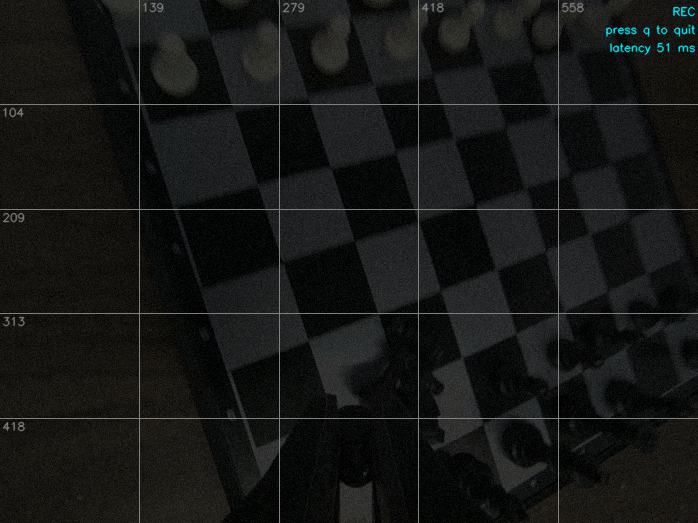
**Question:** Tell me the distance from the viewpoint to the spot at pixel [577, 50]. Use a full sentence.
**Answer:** The spot at pixel [577, 50] is at a depth of 233 millimeters.

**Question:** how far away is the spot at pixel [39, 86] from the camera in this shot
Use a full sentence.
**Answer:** The range from the camera to the spot at pixel [39, 86] is 163 millimeters.

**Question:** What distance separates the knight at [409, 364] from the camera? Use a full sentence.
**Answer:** From the viewpoint of this photo, the knight at [409, 364] is 173 millimeters away.

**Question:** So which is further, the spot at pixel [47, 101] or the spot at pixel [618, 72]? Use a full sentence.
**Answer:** Depth comparison of the spot at pixel [47, 101] and the spot at pixel [618, 72]: the farther is the spot at pixel [618, 72].

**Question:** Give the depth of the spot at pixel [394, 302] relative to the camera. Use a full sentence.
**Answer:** In this image, the depth of the spot at pixel [394, 302] is roughly 183 millimeters.

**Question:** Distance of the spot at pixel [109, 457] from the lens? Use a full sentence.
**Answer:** Seen from the camera, the spot at pixel [109, 457] lies at a depth of 158 millimeters.

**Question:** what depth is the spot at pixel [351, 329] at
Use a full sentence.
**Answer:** The spot at pixel [351, 329] appears at a camera distance of 176 millimeters.

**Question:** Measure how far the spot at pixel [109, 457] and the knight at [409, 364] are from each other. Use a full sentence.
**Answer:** The Euclidean distance from the spot at pixel [109, 457] to the knight at [409, 364] measures 119 millimeters.

